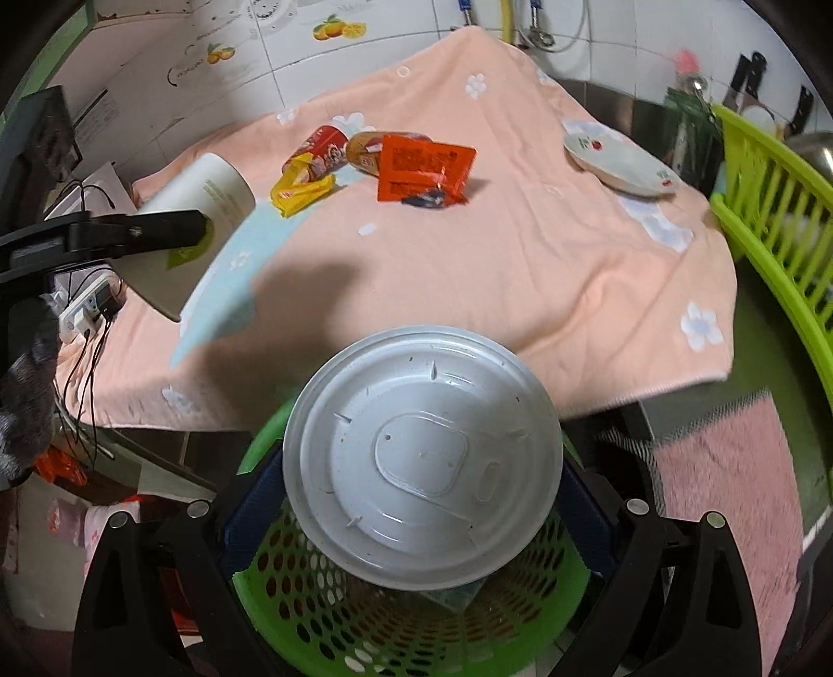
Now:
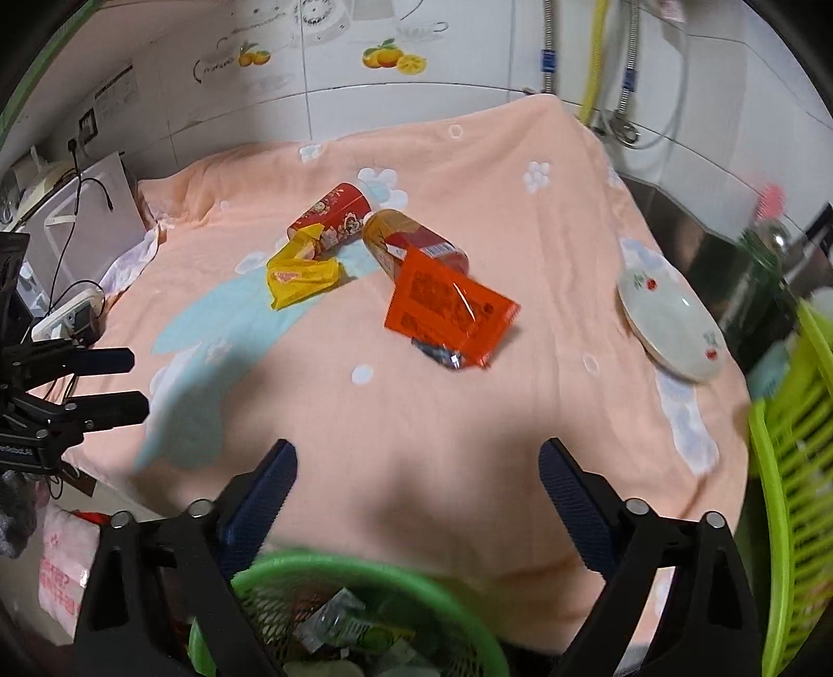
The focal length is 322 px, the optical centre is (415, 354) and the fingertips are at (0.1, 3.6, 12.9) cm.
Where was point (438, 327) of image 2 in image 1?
[419, 180]
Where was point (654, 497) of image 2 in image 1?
[642, 267]
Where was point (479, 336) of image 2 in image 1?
[451, 173]
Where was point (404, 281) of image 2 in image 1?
[386, 161]
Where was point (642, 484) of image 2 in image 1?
[626, 258]
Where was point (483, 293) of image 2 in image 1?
[447, 147]
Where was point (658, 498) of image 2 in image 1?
[647, 267]
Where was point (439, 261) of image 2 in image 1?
[409, 139]
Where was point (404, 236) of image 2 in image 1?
[379, 137]
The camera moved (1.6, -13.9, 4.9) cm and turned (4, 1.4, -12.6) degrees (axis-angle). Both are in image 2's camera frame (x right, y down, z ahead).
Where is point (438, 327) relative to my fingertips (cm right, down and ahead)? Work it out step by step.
In image 1: (419, 180)
Lens distortion: too large to triangulate
Depth by eye ≈ 28.3 cm
Right of the camera = (x − centre x) × depth / focal length = (438 − 415) × 28.3 / 322 = 2.0 cm
Down from the camera = (y − centre y) × depth / focal length = (327 − 354) × 28.3 / 322 = -2.4 cm
From the fingertips = (right, down, depth) − fingertips = (2.0, -2.4, 28.3) − (0.1, 3.6, 12.9) = (1.9, -6.0, 15.4) cm
Between the fingers? no
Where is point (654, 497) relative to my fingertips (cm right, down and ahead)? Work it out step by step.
In image 1: (642, 267)
Lens distortion: too large to triangulate
Depth by eye ≈ 18.2 cm
Right of the camera ≈ 18.8 cm
Down from the camera ≈ 11.3 cm
From the fingertips = (right, down, depth) − fingertips = (18.8, 11.3, 18.2) − (0.1, 3.6, 12.9) = (18.7, 7.7, 5.3) cm
Between the fingers? no
